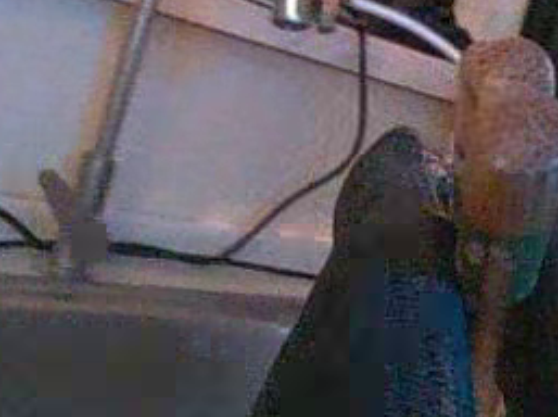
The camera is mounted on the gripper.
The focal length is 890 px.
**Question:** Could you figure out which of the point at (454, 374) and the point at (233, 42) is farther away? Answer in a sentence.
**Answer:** Of the point at (454, 374) and the point at (233, 42), the one sitting further away is the point at (233, 42).

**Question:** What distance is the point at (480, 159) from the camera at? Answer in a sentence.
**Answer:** The camera is separated from the point at (480, 159) by 68 mm.

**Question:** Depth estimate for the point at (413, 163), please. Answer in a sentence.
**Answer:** The point at (413, 163) is at a depth of 82 mm.

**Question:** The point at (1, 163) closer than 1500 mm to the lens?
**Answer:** yes

